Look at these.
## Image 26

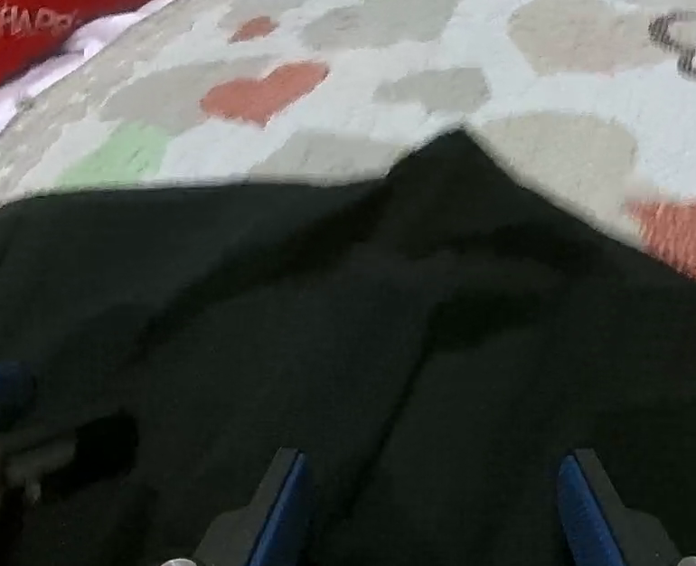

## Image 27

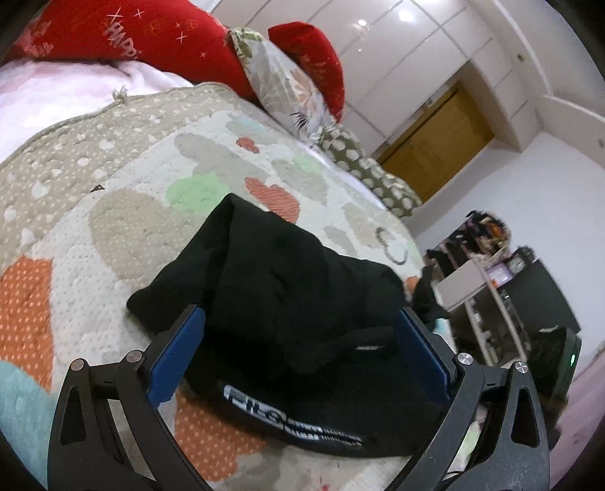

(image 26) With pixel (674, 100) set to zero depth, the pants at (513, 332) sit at -10.4 centimeters.
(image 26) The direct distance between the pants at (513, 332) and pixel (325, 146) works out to 17.0 centimeters.
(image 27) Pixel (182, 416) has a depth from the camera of 8.9 centimeters.
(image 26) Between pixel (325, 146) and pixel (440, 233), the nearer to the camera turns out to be pixel (440, 233).
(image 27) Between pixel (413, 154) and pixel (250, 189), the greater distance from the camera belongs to pixel (413, 154).
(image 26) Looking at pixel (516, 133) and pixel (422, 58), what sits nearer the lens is pixel (516, 133).
